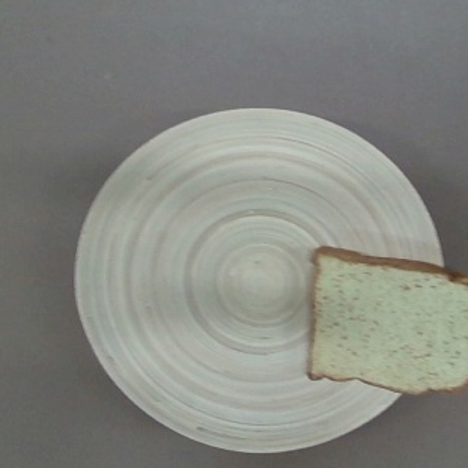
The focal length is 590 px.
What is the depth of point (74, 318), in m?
0.53
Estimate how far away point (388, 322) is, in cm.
46.6
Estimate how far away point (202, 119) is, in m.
0.43
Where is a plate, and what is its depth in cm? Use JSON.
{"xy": [203, 229], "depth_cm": 47.9}
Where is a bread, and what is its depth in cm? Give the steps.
Location: (402, 325)
Endpoints: (386, 389), (407, 261)
Apparent size = √((407 − 386)² + (389 − 261)²) = 130 px
True size ≈ 10.9 cm
Distance = focal length × true size / apparent size = 590 × 10.9 / 130 = 49.5 cm
